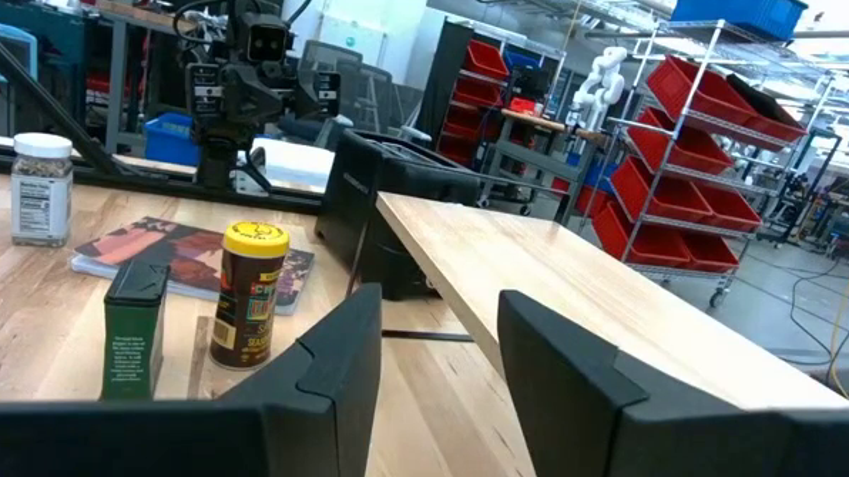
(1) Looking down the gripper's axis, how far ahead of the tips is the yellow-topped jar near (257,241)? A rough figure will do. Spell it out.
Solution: Twenty-one centimetres
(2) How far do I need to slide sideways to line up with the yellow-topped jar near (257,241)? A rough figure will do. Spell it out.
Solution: Left twelve centimetres
